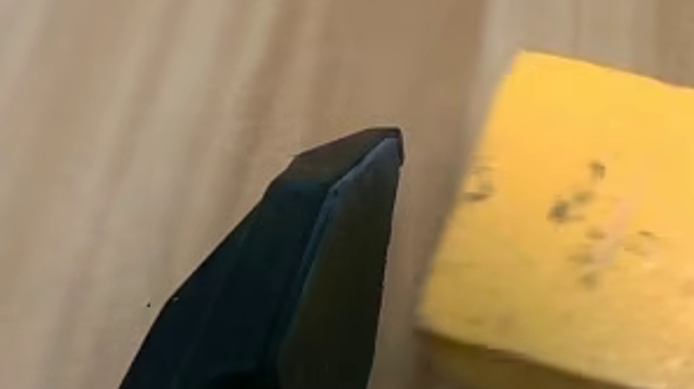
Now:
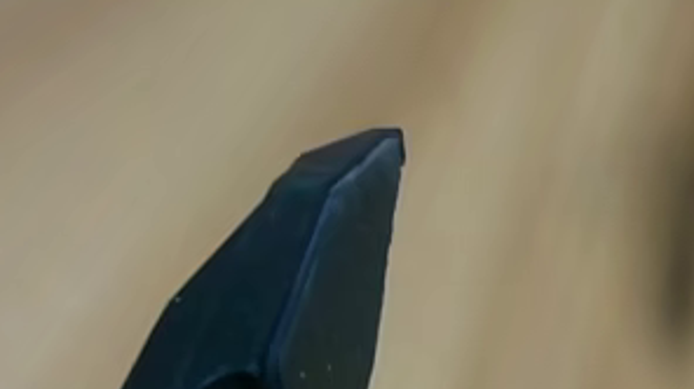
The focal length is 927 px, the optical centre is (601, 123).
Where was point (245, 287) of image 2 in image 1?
on the gripper
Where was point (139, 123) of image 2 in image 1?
out of view
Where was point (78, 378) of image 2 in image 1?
out of view
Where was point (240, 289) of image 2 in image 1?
on the gripper
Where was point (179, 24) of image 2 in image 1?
out of view
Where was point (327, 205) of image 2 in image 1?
on the gripper
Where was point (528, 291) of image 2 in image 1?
out of view
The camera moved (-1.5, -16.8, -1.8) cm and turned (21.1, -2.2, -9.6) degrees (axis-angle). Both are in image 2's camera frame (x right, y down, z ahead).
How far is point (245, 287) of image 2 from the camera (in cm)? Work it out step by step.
Match in image 1: it moves with the camera, so can't triangulate
Depth by eye ≈ 8.5 cm
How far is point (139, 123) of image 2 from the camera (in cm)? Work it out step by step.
Match in image 1: out of view, so can't triangulate
Depth by eye ≈ 39.6 cm
